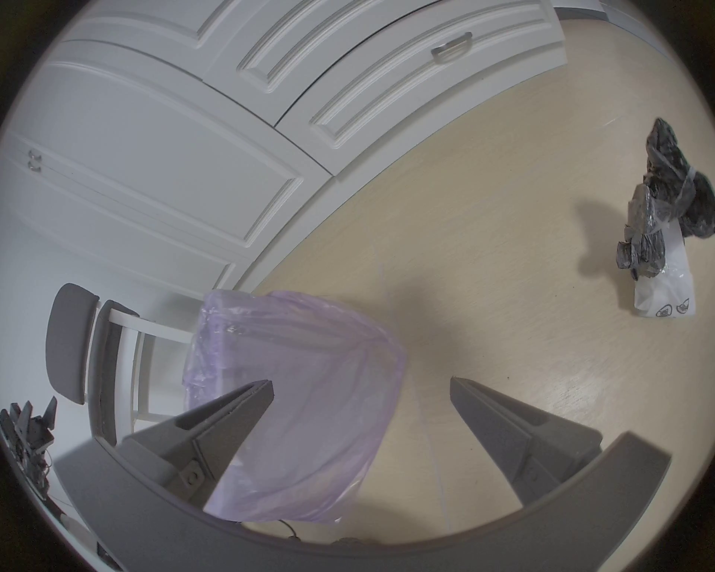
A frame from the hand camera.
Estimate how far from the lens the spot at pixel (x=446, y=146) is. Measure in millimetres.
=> 342 millimetres.
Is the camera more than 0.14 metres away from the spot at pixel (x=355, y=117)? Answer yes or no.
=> Yes.
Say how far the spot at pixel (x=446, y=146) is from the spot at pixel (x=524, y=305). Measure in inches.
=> 14.2 inches.
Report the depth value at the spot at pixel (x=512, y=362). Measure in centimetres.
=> 18.1 centimetres.
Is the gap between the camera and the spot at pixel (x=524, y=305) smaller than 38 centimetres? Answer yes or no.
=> Yes.
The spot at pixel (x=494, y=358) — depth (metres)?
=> 0.197 metres.
